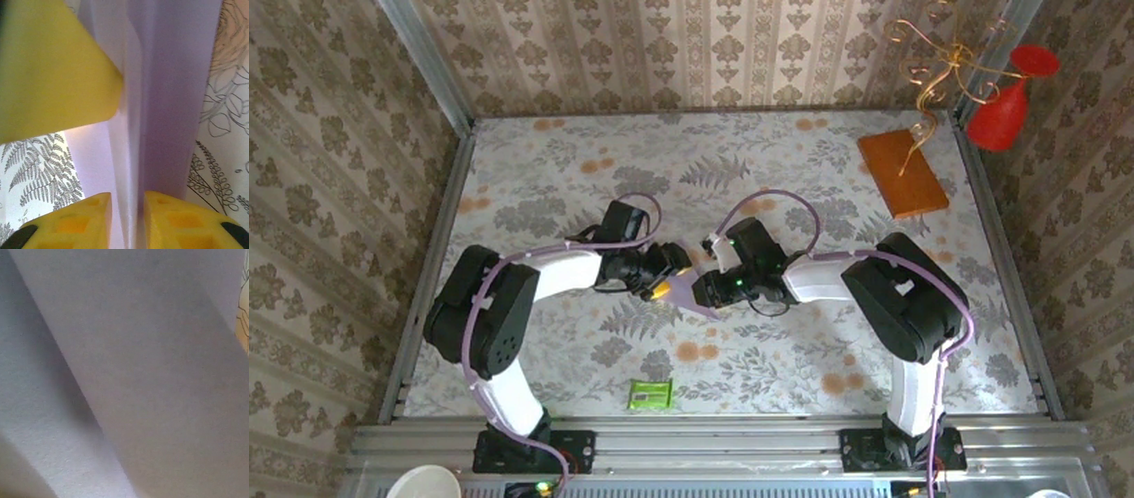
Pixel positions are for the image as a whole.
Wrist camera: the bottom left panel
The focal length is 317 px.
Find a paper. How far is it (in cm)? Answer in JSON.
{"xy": [144, 384], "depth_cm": 7.8}
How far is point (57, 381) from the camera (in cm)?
7.3
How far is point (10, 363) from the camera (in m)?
0.065
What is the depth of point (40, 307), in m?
0.065
